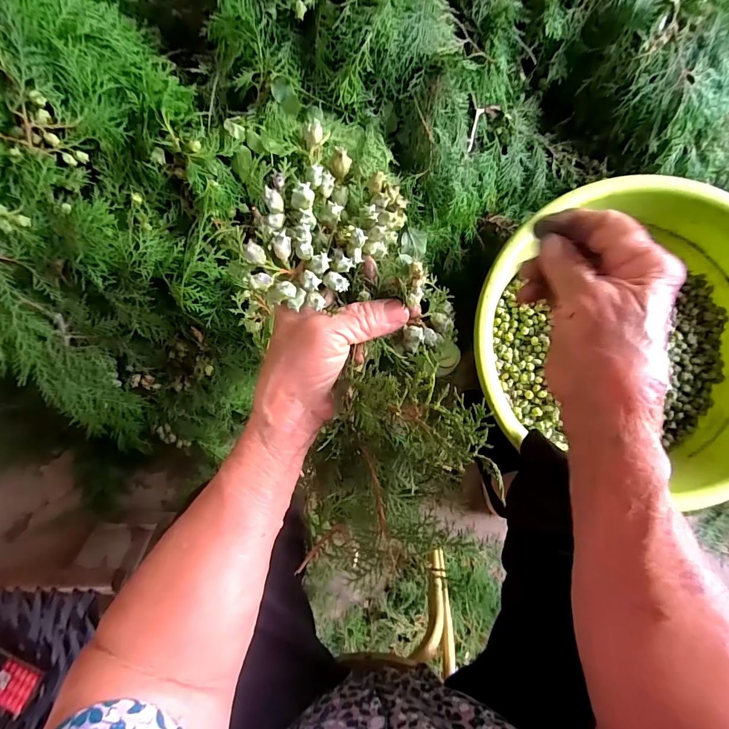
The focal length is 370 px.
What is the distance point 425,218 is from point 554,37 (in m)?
0.348

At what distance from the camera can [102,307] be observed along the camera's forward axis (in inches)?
19.29

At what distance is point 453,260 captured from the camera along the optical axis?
2.010 ft

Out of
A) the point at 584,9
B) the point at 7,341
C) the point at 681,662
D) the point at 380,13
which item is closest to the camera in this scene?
the point at 681,662

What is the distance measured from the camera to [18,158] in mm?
417

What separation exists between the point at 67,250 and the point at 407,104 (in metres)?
0.460

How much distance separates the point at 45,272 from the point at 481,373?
582 millimetres

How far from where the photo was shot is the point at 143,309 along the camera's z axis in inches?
18.93

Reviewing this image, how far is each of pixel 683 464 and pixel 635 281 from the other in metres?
0.527

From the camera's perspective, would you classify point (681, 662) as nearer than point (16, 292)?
Yes

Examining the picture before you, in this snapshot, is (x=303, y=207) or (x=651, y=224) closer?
(x=303, y=207)

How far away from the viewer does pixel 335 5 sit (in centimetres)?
41.2

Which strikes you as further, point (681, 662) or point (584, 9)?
point (584, 9)

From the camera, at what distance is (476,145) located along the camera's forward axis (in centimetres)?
57.7

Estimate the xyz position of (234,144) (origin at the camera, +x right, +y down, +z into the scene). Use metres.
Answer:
(-0.153, -0.260, 0.433)

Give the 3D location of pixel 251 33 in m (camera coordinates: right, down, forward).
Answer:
(-0.132, -0.386, 0.427)

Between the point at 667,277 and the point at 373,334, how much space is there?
0.154 meters

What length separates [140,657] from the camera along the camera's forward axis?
0.211 m

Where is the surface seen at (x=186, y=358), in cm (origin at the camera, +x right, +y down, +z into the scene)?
(-27.0, -0.9, 55.6)

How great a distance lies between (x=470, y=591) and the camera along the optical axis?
0.643 metres

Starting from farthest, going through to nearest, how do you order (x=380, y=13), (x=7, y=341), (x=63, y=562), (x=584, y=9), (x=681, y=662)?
1. (x=63, y=562)
2. (x=584, y=9)
3. (x=7, y=341)
4. (x=380, y=13)
5. (x=681, y=662)

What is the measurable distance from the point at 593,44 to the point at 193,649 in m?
0.833

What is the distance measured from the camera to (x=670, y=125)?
1.766 feet
